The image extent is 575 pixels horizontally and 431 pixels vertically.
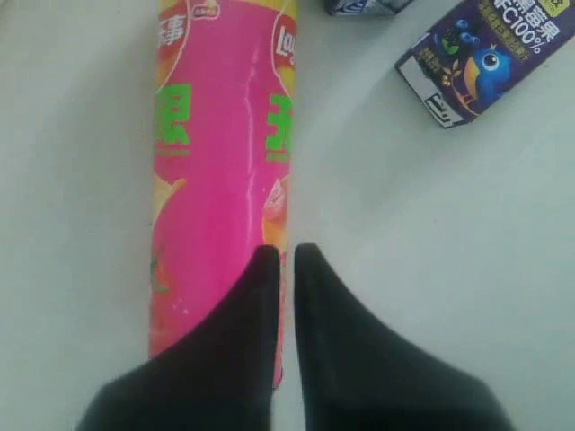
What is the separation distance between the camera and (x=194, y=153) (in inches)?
7.38

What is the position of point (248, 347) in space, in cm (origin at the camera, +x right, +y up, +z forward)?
(-0.7, -2.8, 8.0)

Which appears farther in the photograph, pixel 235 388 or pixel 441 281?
pixel 441 281

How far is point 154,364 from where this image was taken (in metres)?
0.07

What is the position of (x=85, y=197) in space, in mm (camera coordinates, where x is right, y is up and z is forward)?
(-115, -1, 255)

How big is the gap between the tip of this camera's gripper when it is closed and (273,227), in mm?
82

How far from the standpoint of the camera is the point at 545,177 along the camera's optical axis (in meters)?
0.26

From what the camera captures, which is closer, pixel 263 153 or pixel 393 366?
pixel 393 366

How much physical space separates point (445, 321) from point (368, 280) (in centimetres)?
5.1

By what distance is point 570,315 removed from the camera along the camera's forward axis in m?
0.27

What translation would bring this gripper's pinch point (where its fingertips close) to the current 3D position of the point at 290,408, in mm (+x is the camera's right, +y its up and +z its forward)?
(1, -93, 142)

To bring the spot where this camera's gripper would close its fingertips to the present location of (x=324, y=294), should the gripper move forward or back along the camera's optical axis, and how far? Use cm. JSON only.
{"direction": "back", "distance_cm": 2.3}

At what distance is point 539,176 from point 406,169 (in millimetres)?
78

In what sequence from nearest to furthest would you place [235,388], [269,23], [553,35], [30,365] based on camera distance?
[235,388], [269,23], [553,35], [30,365]

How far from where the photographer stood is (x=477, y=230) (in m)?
0.26

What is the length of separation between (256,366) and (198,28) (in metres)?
0.14

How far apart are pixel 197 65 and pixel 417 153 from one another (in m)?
0.14

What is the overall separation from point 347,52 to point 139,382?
0.23m

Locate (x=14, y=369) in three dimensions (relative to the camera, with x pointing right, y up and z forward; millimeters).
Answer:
(-156, -100, 257)

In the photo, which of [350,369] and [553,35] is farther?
[553,35]

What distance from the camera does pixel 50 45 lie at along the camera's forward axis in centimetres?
25.2

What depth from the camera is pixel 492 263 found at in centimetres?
26.3

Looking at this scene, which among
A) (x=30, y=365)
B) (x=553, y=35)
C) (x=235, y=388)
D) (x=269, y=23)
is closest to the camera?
(x=235, y=388)

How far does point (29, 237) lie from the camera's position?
25.5 centimetres

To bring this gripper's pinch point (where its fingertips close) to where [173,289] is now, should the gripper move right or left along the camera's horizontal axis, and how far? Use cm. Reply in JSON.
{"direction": "left", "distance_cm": 5.1}

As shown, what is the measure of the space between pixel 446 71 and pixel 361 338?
0.19m

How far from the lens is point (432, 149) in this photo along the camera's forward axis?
259 millimetres
